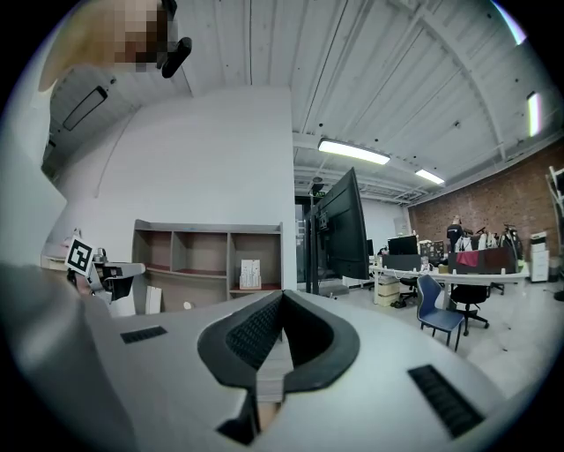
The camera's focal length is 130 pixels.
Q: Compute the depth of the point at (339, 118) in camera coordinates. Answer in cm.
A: around 148.8 cm
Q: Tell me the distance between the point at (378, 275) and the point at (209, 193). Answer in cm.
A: around 305.0 cm
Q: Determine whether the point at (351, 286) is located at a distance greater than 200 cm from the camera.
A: yes
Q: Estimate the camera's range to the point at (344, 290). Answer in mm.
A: around 3048 mm
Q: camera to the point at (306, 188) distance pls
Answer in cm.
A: around 322.8 cm
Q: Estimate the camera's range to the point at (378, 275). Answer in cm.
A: around 222.2 cm
